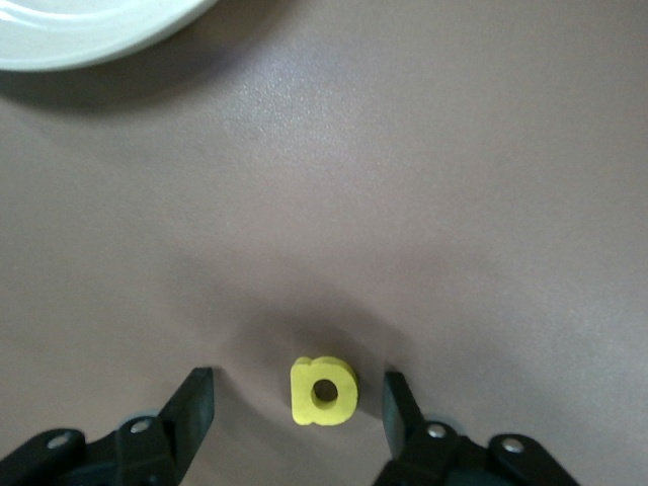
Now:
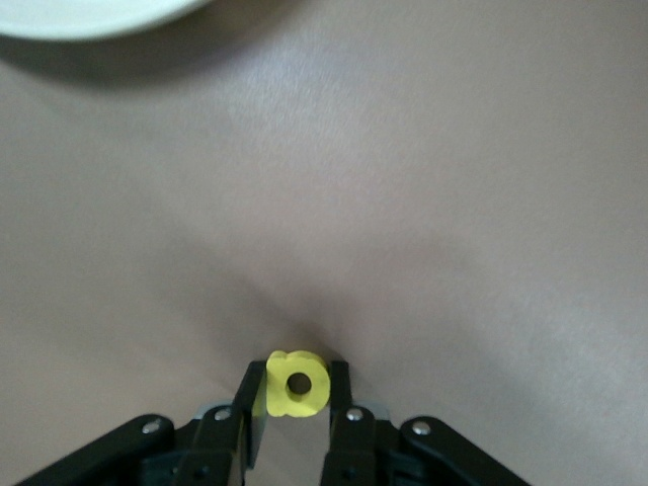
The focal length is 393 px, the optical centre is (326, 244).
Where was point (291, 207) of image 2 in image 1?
[292, 217]
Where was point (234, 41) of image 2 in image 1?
[223, 56]
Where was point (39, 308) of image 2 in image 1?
[50, 337]
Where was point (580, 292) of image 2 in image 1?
[602, 282]
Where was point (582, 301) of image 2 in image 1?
[605, 292]
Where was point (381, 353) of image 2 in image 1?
[396, 361]
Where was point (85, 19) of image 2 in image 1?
[75, 48]
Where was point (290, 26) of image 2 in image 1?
[278, 36]
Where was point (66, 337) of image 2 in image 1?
[78, 365]
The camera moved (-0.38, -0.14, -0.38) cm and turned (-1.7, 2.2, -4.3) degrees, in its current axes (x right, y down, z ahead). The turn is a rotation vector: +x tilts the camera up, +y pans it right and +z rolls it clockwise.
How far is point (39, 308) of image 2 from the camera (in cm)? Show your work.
Same point in image 1: (50, 337)
Lens distortion: small
Without the rotation = (50, 337) rotated by (1.7, -2.2, 4.3) degrees = (23, 305)
Disparity in x = 23 - 39 = -16 px
Pixels from centre = 23 - 326 = -303 px
Depth = (focal length × move right - pixels from centre × move ahead) / disparity = (393 × (-0.38) - (-303) × (-0.38)) / (-16) = (-149.34 - 115.14) / (-16) = -264.48 / (-16) = 16.5 cm
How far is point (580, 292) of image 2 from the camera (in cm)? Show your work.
Same point in image 1: (602, 282)
Lens distortion: small
Without the rotation = (602, 282) rotated by (1.7, -2.2, 4.3) degrees = (576, 289)
Disparity in x = 576 - 580 = -4 px, too small to triangulate
Estimated depth ≈ 15.1 cm
